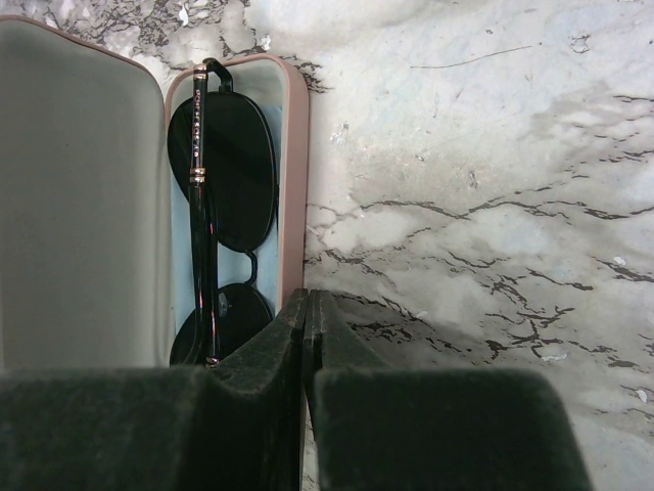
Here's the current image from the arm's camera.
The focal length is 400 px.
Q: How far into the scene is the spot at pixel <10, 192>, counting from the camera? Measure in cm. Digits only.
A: 12.2
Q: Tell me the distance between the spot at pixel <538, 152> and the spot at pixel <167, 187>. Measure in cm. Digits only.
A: 14.0
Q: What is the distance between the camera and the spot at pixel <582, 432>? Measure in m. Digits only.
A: 0.110
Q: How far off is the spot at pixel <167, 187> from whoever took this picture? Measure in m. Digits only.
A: 0.171
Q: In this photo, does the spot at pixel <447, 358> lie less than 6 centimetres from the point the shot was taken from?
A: No.
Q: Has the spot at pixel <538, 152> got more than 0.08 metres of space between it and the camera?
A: Yes.
